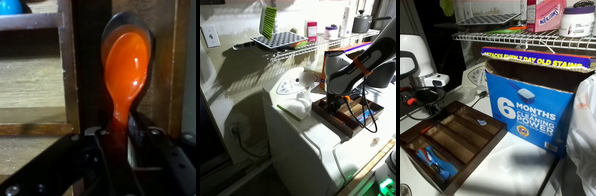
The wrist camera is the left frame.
distance camera the metal-looking spoon @ (123, 18)
Estimated at 15.0 centimetres.

Camera-to-pixel (16, 136) range?
It's about 18.6 centimetres away.

Find the depth of pixel (28, 139).
About 18.6 centimetres from the camera.

what is distance of pixel (178, 115) to the camera
Roughly 13.7 centimetres from the viewpoint.

Distance between the metal-looking spoon @ (123, 18) and pixel (27, 34) please
About 7.9 centimetres, straight-line.

Which of the two, pixel (166, 48) or pixel (144, 88), is further from the camera?
It would be pixel (144, 88).

Please report the distance between the lens and pixel (27, 34).
It's 16.4 centimetres away.

How far apart, point to point, are pixel (144, 88) and pixel (28, 139)?
roughly 11.7 centimetres

